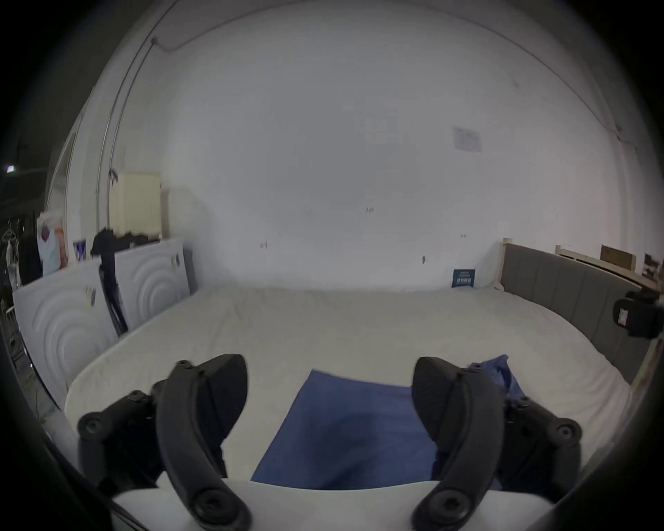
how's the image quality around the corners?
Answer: Dark, with heavy fisheye vignetting.
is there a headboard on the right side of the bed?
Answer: Yes, a grey padded one.
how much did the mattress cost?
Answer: Can't tell from a photo.
How far from point (426, 173) is the blue cloth at pixel (344, 428)? Tell me briefly.
Answer: Around 1244mm, point to point.
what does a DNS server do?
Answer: Translates domain names to IP addresses.
The blue cloth at pixel (344, 428) is how far from the camera? Answer in a sentence.
Answer: It's 316mm away.
